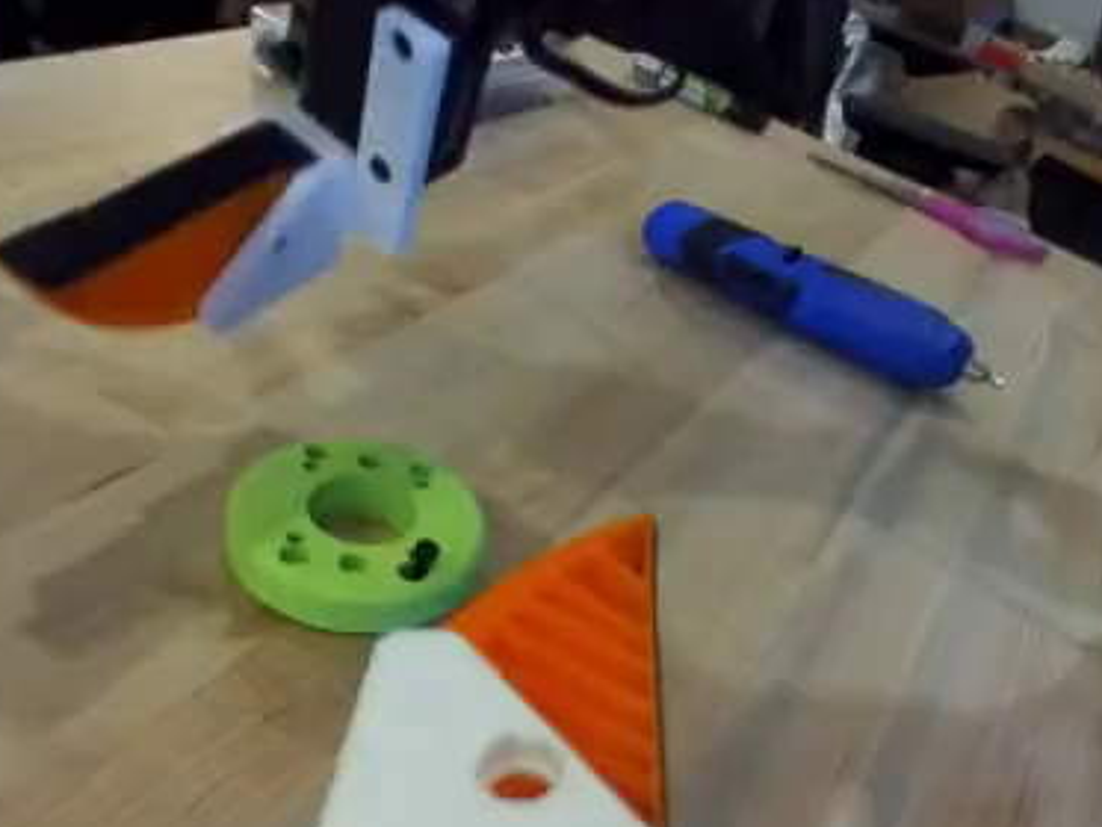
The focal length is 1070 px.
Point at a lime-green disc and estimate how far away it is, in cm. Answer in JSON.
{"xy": [353, 518], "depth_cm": 40.1}
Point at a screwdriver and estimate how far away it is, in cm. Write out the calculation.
Pixel: (846, 311)
Edges: (651, 214), (995, 385)
Span in the image = sqrt((995 - 651)^2 + (385 - 214)^2) = 384 px
True span: about 23.5 cm
Distance from the camera = focal length * true span / span in the image = 1070 * 23.5 / 384 = 65.5 cm
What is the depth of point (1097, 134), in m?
1.950
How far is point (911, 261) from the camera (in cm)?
78.5
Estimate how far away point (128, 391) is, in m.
0.426
